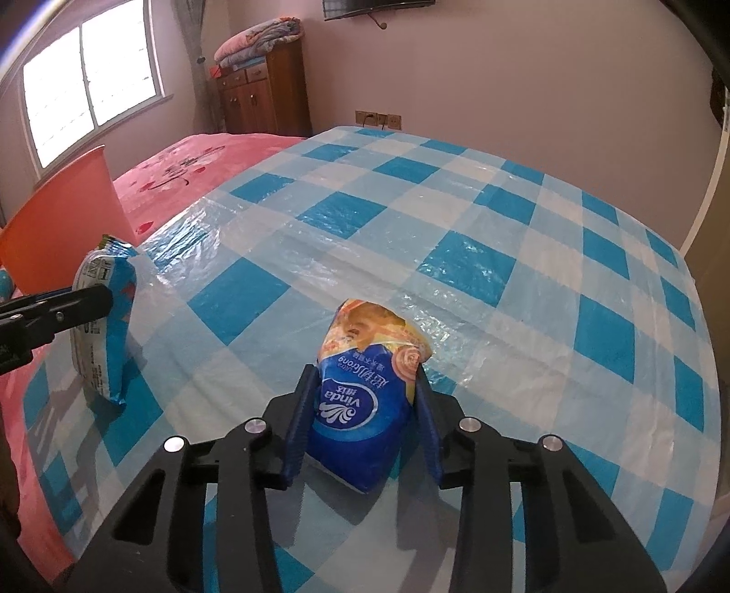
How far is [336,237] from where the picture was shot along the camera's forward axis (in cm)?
20.5

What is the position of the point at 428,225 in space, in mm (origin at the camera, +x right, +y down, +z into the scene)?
(48, -60, 212)

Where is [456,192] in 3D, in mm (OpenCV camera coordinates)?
(87, -106, 248)

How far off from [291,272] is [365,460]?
0.426ft

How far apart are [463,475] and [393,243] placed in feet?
0.53

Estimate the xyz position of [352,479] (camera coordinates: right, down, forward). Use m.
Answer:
(-0.005, 0.066, 0.090)

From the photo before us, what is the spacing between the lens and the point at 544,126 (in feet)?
2.83

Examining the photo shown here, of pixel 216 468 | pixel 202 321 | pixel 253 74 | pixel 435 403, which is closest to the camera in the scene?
pixel 216 468

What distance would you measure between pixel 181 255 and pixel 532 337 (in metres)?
0.27

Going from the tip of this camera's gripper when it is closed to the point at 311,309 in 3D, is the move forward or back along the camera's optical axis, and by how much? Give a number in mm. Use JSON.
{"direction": "forward", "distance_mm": 33}

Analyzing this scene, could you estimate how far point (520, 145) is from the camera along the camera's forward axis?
1.01 metres

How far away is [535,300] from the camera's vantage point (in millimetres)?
161

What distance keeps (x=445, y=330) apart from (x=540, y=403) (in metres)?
0.07

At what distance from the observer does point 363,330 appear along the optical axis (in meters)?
0.12

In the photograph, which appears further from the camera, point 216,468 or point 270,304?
point 270,304

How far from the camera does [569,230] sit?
21.3 centimetres

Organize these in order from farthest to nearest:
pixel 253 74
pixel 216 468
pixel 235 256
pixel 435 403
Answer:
pixel 253 74 > pixel 235 256 > pixel 435 403 > pixel 216 468

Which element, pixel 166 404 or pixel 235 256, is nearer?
pixel 166 404

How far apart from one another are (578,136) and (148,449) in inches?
57.25

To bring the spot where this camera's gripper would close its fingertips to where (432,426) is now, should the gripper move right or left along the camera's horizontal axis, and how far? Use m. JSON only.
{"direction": "right", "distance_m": 0.019}

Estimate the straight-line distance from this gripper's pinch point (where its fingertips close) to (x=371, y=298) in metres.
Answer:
0.05

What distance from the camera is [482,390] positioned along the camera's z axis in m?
0.13

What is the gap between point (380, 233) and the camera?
20.6cm

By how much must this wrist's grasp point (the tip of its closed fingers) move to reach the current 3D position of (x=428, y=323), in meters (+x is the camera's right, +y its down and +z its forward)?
(0.033, -0.025, 0.024)

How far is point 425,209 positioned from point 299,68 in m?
2.03

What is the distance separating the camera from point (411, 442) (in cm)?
11.3
